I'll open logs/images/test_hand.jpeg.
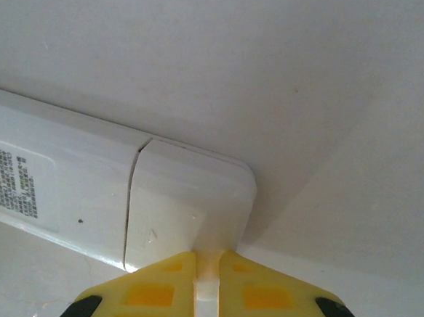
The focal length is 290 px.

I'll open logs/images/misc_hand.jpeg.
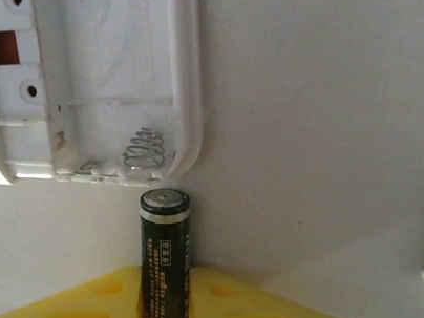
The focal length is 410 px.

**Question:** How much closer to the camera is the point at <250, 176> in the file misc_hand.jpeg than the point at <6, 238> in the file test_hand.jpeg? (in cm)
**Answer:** 5.7 cm

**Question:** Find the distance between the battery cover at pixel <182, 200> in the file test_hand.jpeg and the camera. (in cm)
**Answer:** approx. 8.3 cm

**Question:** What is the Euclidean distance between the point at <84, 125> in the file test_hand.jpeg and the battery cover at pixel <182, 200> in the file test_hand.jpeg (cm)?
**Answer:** approx. 4.0 cm

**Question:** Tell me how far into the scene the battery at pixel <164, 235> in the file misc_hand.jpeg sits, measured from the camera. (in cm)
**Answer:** approx. 8.1 cm

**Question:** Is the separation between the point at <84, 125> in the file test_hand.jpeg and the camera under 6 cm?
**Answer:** no

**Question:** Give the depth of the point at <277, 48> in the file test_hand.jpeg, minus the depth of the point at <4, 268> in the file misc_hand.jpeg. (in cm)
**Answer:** -2.8 cm

